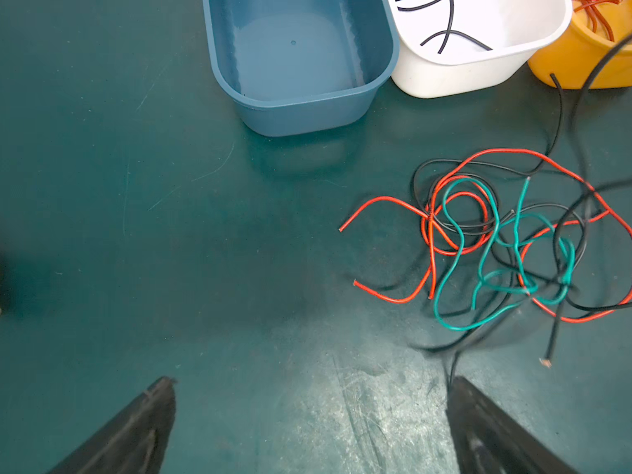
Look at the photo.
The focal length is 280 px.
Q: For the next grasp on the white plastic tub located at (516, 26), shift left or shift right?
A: right
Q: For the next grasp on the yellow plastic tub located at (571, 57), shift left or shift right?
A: right
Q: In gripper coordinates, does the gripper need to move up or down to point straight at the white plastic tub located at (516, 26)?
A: up
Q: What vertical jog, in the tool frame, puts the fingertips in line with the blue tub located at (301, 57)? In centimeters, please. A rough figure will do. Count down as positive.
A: -12
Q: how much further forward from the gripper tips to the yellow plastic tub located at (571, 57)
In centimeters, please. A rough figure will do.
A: 25
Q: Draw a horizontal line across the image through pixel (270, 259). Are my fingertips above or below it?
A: below
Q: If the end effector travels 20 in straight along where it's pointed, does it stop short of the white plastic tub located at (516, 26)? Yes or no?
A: no
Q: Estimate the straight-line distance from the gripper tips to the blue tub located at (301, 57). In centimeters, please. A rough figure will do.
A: 32
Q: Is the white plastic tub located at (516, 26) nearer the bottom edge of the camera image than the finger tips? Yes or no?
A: no
